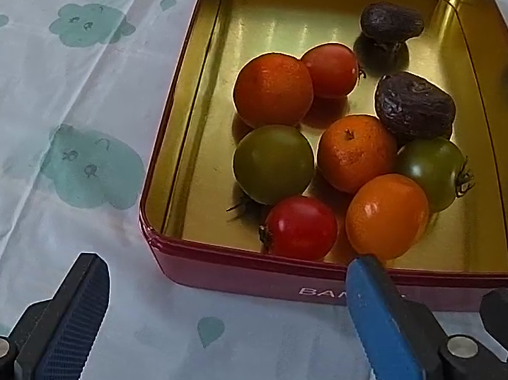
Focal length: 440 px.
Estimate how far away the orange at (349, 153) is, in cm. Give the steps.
Actual size: about 3.6 cm
Endpoints: (319, 170), (388, 132)
Apparent size = sqrt((388 - 319)^2 + (170 - 132)^2) = 79 px
Depth = focal length * actual size / apparent size = 440 * 3.6 / 79 = 20.1 cm
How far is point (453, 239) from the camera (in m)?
0.193
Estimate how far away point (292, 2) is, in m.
0.288
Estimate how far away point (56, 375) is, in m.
0.074
